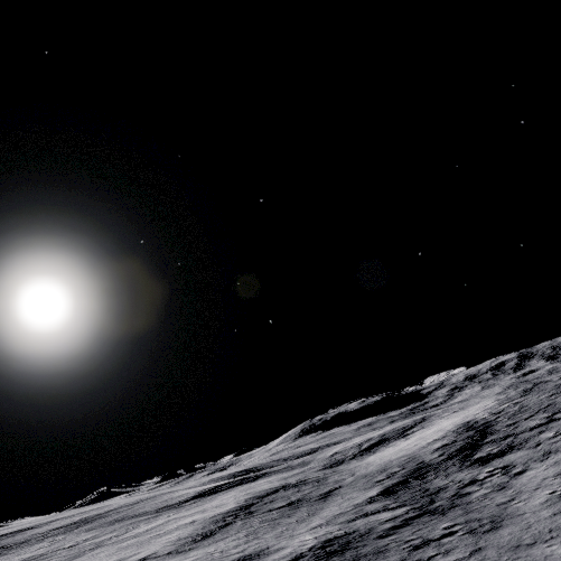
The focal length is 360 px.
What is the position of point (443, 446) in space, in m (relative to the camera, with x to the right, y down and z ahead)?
(13.08, 13.27, 27.55)

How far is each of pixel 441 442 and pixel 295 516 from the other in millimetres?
14616

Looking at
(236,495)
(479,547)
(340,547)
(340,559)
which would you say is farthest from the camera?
(236,495)

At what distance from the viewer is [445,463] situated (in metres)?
23.2

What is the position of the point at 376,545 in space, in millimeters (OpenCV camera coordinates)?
(3695, 10076, 13244)

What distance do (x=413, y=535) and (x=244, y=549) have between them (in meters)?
8.69

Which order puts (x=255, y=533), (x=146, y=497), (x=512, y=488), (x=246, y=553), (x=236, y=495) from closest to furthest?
(x=512, y=488) < (x=246, y=553) < (x=255, y=533) < (x=236, y=495) < (x=146, y=497)

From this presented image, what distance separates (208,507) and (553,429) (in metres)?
29.1

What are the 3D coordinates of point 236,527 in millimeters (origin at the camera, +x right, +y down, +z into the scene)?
(-2610, 15596, 22531)

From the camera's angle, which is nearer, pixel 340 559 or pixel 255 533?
pixel 340 559

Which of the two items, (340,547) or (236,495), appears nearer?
(340,547)

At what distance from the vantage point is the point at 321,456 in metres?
51.5

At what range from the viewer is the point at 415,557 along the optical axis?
1126cm

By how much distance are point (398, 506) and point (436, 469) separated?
20.3ft

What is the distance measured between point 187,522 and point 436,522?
74.0 ft

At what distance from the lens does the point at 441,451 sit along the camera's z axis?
26134 mm

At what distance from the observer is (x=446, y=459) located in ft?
78.2

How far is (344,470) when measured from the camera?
3325 cm

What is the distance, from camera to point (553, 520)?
1102 cm

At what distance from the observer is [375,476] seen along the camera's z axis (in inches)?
1015

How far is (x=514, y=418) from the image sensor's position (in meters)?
28.1

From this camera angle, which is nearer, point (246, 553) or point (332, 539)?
point (332, 539)

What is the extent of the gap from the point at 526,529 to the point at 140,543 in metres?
26.0
